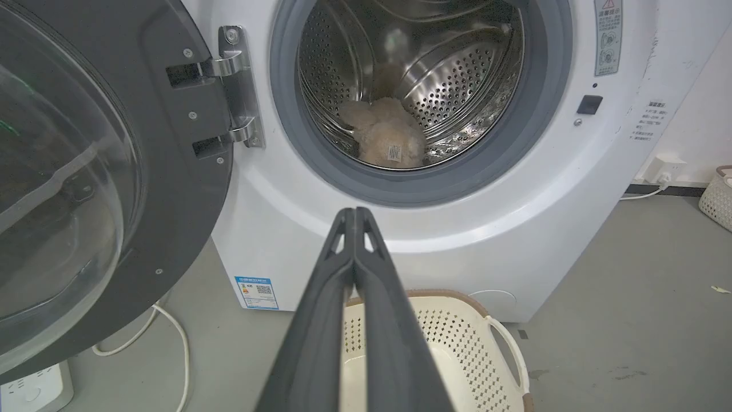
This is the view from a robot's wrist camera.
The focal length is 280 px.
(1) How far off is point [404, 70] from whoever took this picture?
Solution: 663 mm.
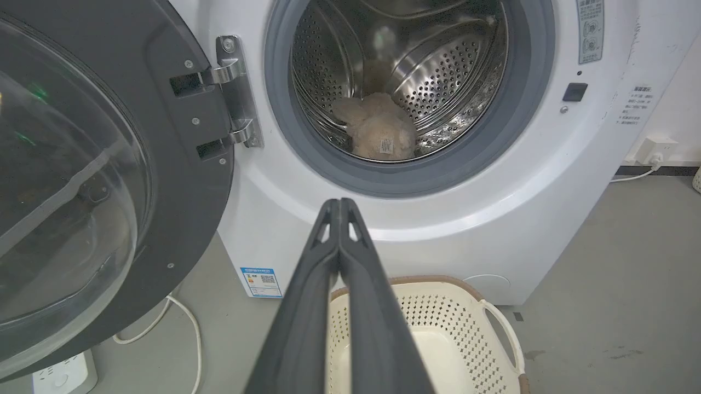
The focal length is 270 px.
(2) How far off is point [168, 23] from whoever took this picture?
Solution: 234 mm.
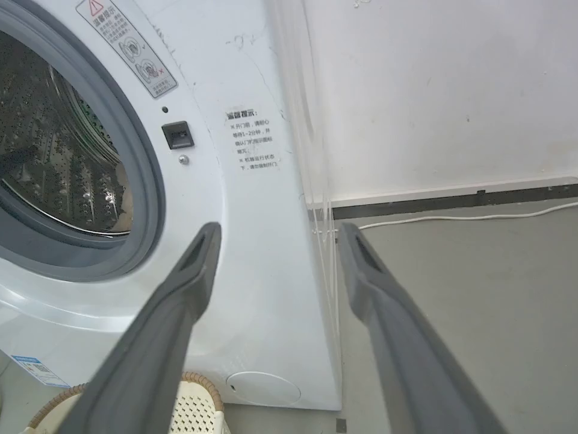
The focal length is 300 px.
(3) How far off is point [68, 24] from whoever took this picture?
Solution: 199 mm.
